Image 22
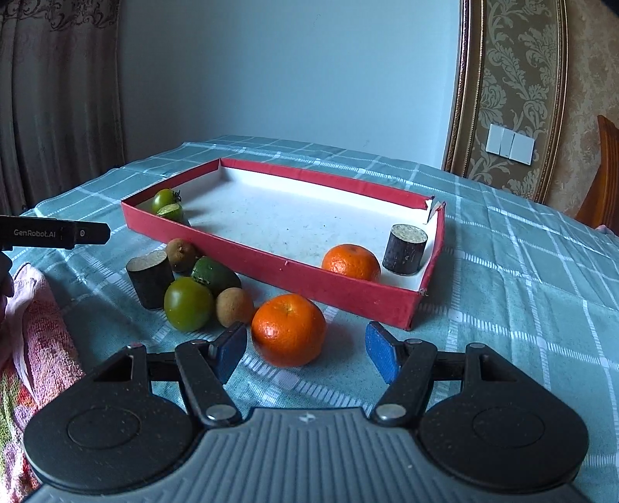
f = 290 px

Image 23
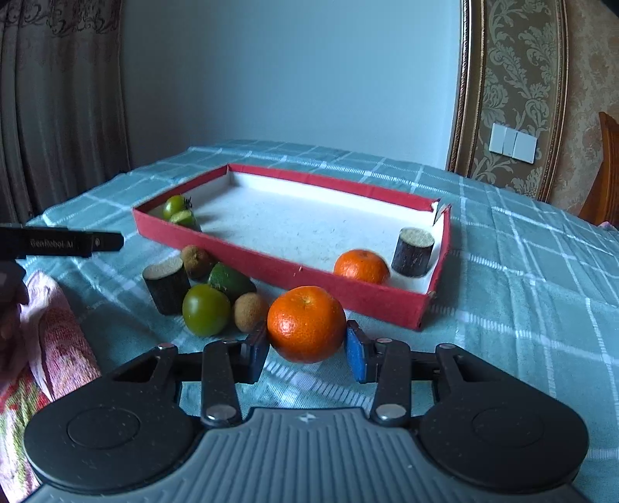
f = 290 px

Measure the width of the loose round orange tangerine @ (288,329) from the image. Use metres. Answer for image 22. approximately 0.041 metres
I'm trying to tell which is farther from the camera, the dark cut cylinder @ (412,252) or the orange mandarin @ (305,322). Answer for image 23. the dark cut cylinder
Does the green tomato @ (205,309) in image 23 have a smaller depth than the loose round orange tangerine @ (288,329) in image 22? no
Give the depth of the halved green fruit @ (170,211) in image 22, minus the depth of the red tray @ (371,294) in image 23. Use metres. 0.061 metres
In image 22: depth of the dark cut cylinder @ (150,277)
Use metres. approximately 0.183 metres
